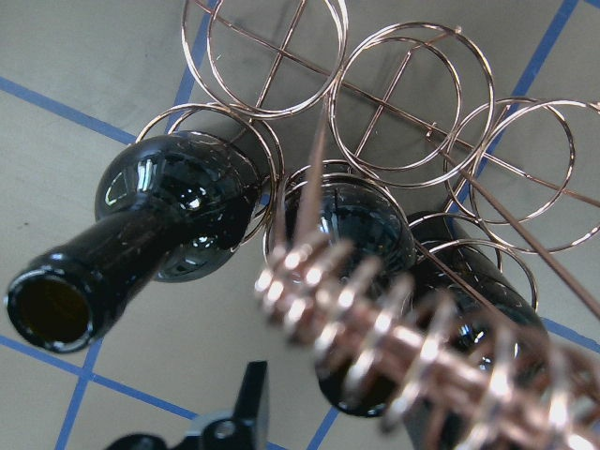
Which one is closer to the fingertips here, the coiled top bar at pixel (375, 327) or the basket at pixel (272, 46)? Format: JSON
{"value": "coiled top bar"}
